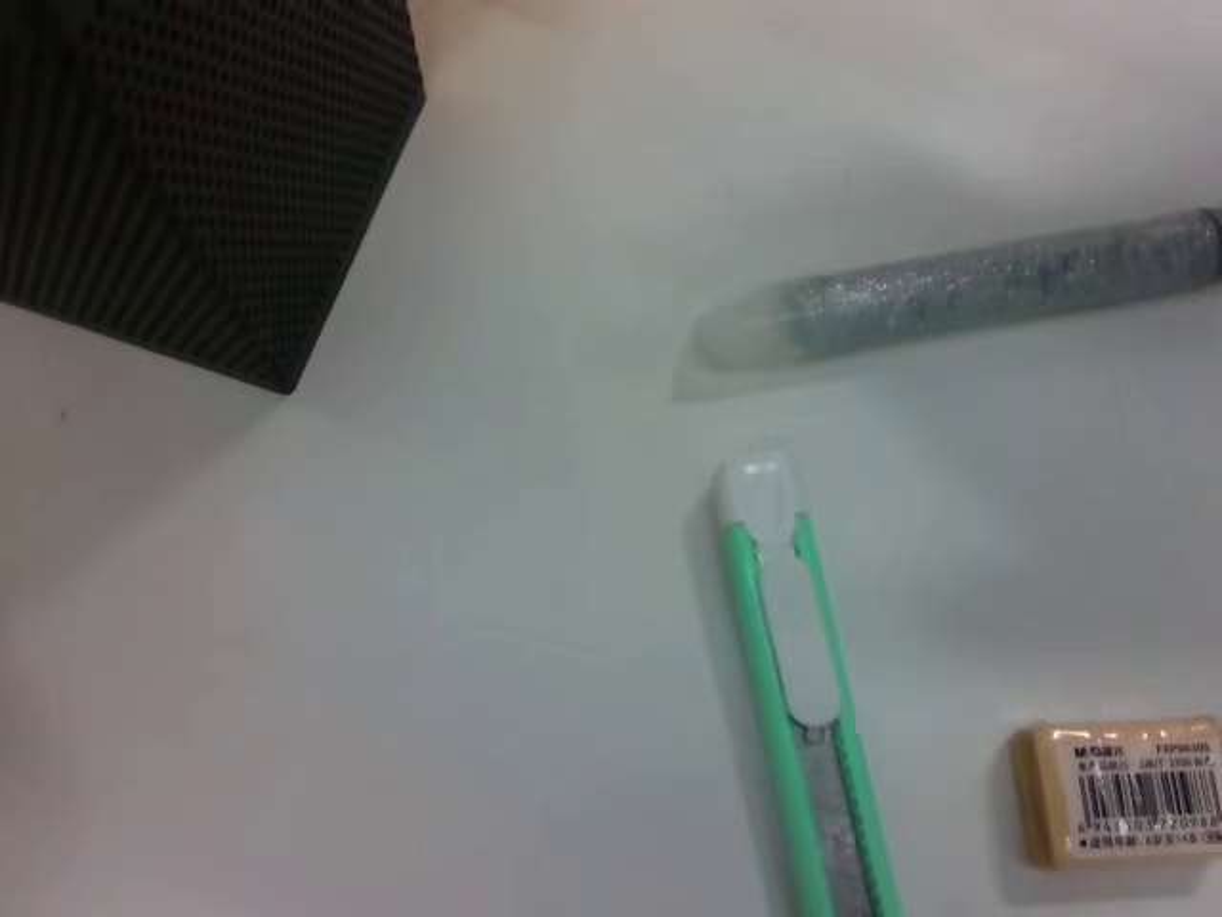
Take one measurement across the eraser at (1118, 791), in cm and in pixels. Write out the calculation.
Real size: about 2.2 cm
Endpoints: (1116, 722), (1121, 861)
Size in pixels = sqrt((1121 - 1116)^2 + (861 - 722)^2) = 139 px
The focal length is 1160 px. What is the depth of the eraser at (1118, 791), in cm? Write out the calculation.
Depth = focal length * real size / size in pixels = 1160 * 2.2 / 139 = 18.4 cm
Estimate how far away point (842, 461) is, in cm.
21.5
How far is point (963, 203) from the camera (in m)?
0.232
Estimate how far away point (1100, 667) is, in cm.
20.3
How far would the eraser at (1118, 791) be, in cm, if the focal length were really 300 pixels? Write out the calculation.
Depth = focal length * real size / size in pixels = 300 * 2.2 / 139 = 4.7 cm
